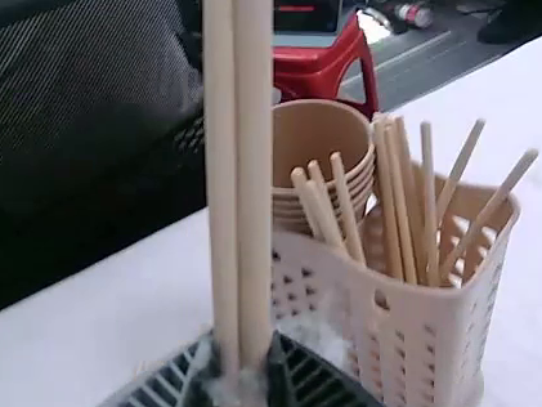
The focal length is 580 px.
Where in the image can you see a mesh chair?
(41,83)

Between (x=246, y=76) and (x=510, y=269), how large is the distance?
391 millimetres

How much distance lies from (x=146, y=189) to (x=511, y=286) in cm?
43.2

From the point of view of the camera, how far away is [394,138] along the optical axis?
29.5 cm

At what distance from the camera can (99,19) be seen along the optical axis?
1.854ft

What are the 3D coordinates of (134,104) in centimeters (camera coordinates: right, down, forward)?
(-15.2, -10.9, 65.1)

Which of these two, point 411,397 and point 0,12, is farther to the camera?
point 0,12

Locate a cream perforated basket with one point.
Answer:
(416, 339)

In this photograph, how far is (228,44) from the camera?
10.6 cm

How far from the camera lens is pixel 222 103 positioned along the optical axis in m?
0.110

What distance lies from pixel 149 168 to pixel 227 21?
61.8 cm

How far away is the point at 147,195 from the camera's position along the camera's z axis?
0.706 meters

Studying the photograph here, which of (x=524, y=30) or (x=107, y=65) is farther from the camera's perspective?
(x=524, y=30)

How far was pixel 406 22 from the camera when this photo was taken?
205.4 centimetres

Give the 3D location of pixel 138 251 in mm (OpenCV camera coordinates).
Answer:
(-114, 42, 499)

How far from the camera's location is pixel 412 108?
1.864ft

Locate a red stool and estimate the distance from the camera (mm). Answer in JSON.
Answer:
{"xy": [319, 70], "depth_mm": 1214}

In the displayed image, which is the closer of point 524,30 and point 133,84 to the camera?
point 133,84

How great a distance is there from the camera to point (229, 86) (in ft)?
0.356

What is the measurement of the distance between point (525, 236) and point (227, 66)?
1.358 feet
